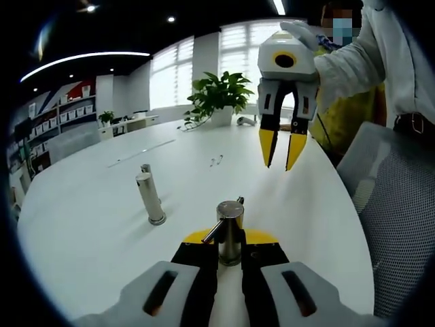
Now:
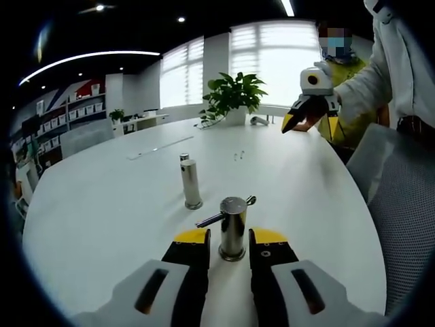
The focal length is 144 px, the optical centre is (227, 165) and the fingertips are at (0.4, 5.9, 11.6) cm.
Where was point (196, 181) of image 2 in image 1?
[155, 194]
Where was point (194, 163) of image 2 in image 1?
[149, 177]
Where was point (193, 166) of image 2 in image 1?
[149, 180]
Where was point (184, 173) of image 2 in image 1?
[140, 186]
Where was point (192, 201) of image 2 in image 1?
[154, 217]
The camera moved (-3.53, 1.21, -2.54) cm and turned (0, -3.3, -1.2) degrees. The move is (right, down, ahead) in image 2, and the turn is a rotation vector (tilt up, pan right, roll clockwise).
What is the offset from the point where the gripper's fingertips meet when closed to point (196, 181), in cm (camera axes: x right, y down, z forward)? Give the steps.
In image 1: (155, 194)
Lens distortion: too large to triangulate
Depth ≈ 17.7 cm
Right of the camera ≈ -4.0 cm
Down from the camera ≈ 2.0 cm
Offset = (right, down, depth) - fingertips = (-4.0, 2.0, 17.7) - (0.4, 5.9, 11.6) = (-4.4, -3.9, 6.1) cm
Between the fingers? no
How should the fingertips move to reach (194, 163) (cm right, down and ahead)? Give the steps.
In image 1: (149, 177)
Lens distortion: too large to triangulate
Depth ≈ 16.8 cm
Right of the camera ≈ -4.0 cm
Down from the camera ≈ -0.2 cm
Offset = (right, down, depth) - fingertips = (-4.0, -0.2, 16.8) - (0.4, 5.9, 11.6) = (-4.4, -6.1, 5.2) cm
Between the fingers? no
